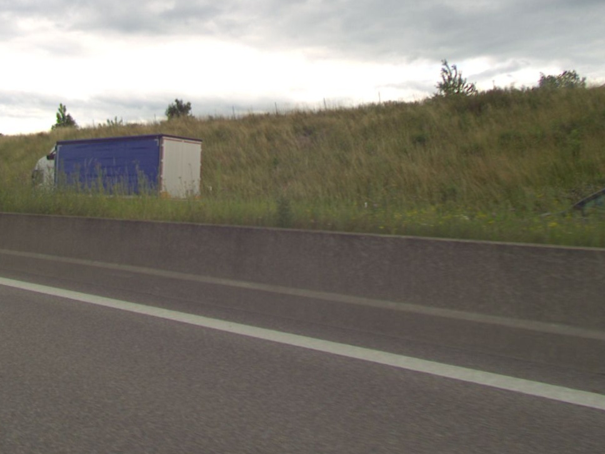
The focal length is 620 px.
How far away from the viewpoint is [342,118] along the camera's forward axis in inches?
1906

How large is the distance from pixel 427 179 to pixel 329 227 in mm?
30787

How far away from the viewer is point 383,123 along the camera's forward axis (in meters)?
45.2

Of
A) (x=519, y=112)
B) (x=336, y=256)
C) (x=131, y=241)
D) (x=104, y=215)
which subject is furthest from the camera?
(x=519, y=112)

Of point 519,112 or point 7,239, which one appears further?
point 519,112

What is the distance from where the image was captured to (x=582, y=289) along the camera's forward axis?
5188 millimetres

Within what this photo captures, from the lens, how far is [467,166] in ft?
122

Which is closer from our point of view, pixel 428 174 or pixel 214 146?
pixel 214 146

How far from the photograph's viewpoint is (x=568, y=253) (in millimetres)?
5290

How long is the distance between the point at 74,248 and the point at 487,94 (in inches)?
1582

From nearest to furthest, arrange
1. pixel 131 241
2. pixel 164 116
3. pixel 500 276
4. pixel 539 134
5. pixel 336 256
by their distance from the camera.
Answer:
1. pixel 500 276
2. pixel 336 256
3. pixel 131 241
4. pixel 539 134
5. pixel 164 116

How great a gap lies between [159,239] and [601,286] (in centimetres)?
486

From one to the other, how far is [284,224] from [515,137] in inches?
1314

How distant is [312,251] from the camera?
259 inches

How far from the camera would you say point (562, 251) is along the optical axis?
5293 mm

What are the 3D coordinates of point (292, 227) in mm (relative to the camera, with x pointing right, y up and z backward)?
(-115, -8, -6825)

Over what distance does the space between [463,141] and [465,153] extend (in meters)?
1.69

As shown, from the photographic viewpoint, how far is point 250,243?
702 cm

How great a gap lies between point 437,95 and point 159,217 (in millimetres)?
49620

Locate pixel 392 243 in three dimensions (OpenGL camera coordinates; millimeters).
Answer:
(830, -143, -6098)

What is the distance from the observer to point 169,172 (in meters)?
25.7

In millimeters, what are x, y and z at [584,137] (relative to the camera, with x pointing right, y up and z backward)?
(15256, 4837, -36301)
